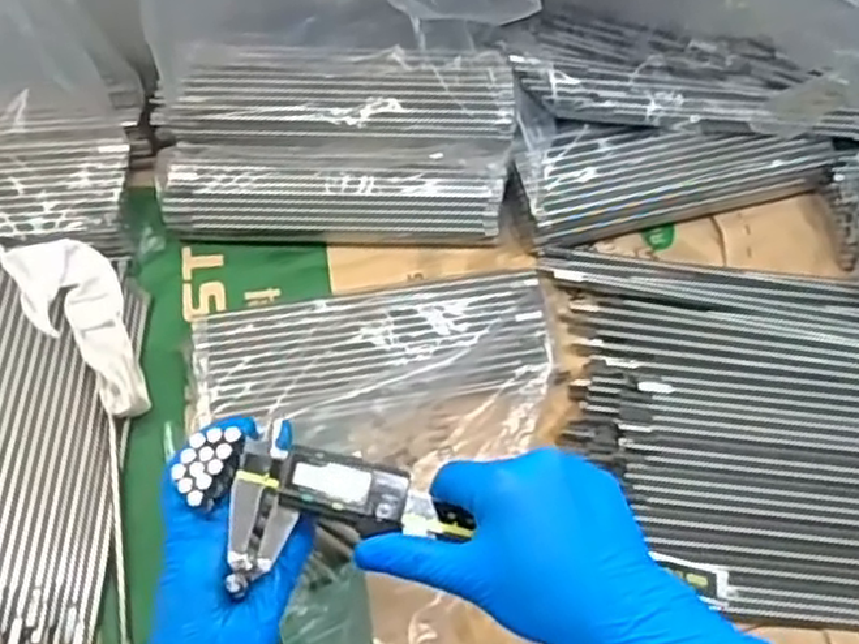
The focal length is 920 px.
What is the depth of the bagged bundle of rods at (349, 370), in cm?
71.7
